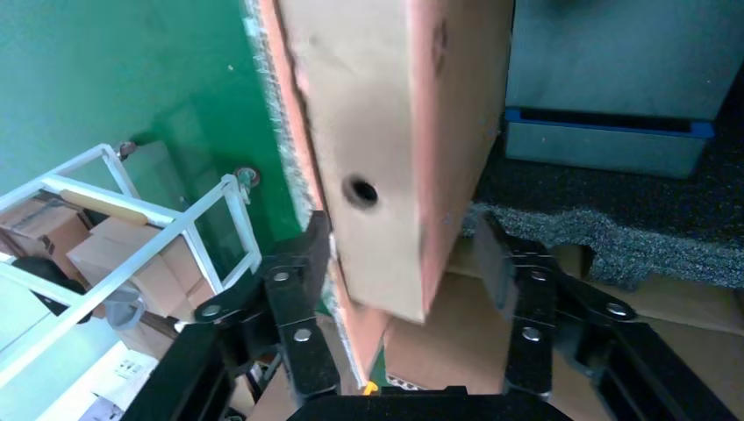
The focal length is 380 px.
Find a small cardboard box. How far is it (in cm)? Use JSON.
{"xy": [42, 225], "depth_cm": 128.5}
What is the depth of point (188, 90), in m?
1.427
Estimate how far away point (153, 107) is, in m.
1.575
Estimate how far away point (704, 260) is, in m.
0.272
